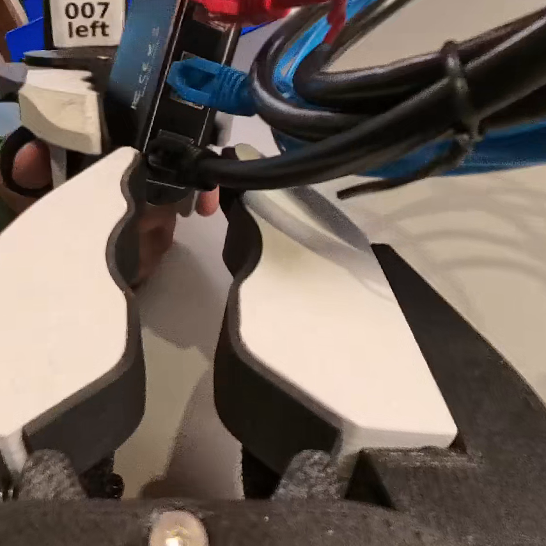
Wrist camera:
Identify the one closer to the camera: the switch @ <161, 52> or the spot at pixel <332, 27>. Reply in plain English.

The spot at pixel <332, 27>.

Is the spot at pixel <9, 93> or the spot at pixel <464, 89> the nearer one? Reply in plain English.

Should be the spot at pixel <464, 89>.

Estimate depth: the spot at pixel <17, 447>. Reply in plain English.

Looks like 6.3 centimetres.

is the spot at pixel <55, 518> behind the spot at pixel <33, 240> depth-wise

No

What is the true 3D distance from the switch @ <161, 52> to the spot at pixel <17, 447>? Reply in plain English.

About 9.7 centimetres apart.

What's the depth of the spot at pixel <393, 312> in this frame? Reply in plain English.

Close to 8.7 centimetres.

